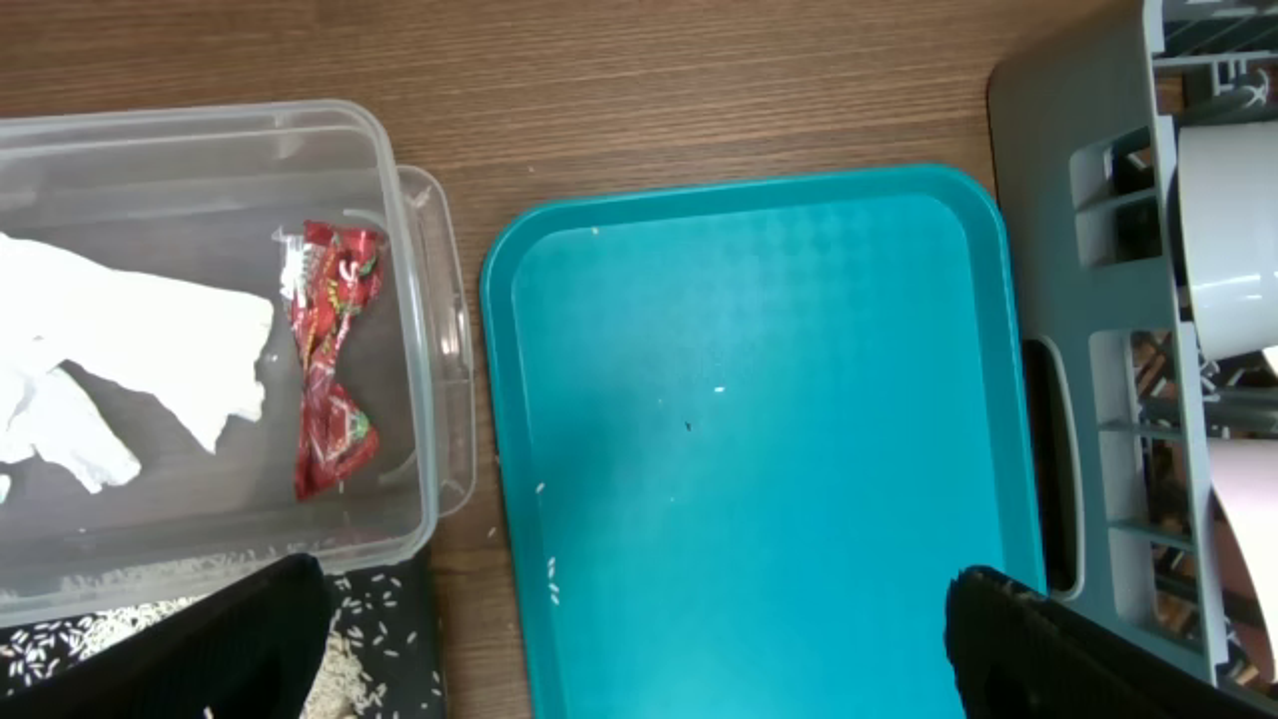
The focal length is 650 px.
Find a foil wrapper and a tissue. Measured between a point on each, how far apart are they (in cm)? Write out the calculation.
Foil wrapper: at (328, 360), depth ≈ 30.3 cm
Tissue: at (120, 370), depth ≈ 30.7 cm
Offset across the image ≈ 10.3 cm
Depth offset = 30.7 − 30.3 = 0.4 cm
Total distance = √(offset across the image² + depth offset²) = √(10.3² + 0.4²) = 10.3 cm
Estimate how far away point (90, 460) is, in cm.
30.9
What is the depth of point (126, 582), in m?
0.320
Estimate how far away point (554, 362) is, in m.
0.359
